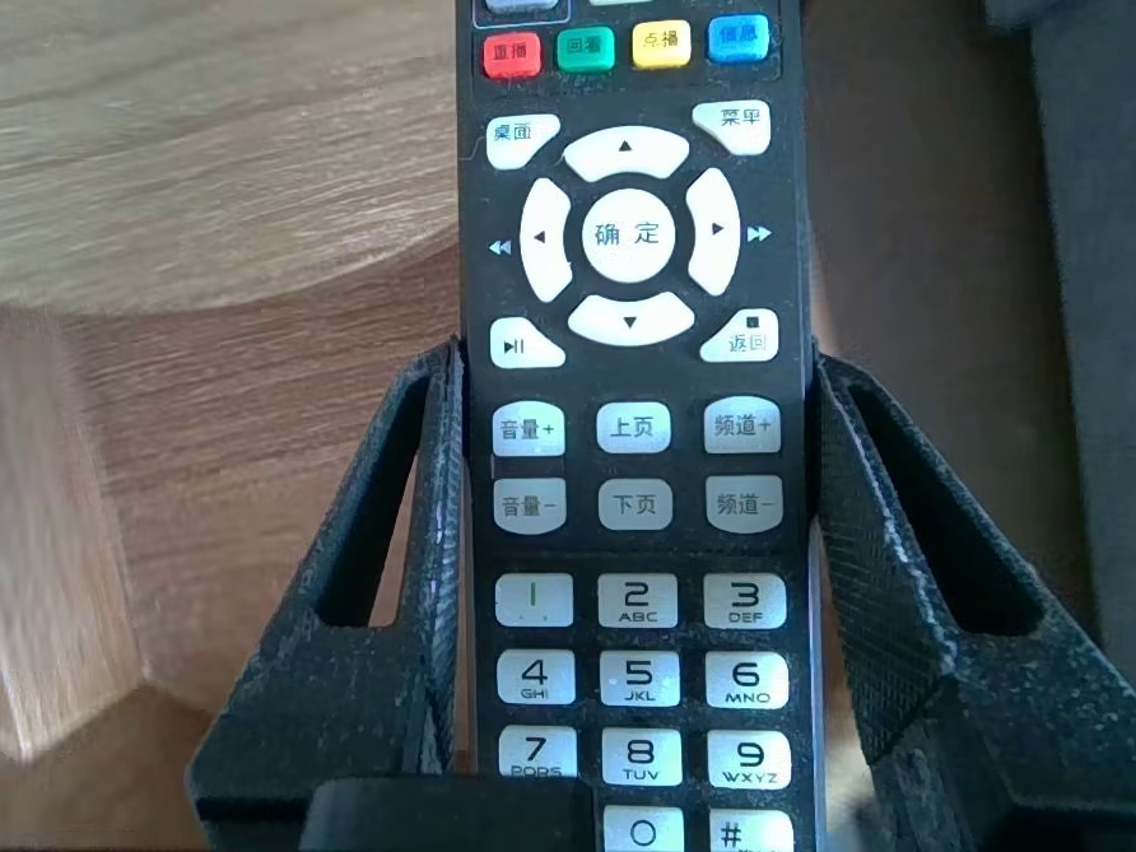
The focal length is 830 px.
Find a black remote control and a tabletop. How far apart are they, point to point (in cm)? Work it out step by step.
Black remote control: at (629, 234), depth ≈ 10.2 cm
Tabletop: at (88, 113), depth ≈ 21.8 cm
Difference in the image plane ≈ 14.4 cm
Depth difference = 21.8 − 10.2 = 11.6 cm
Total distance = √(difference in the image plane² + depth difference²) = √(14.4² + 11.6²) = 18.5 cm
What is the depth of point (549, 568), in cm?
10.2
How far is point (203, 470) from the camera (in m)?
0.306
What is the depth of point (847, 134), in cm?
71.4
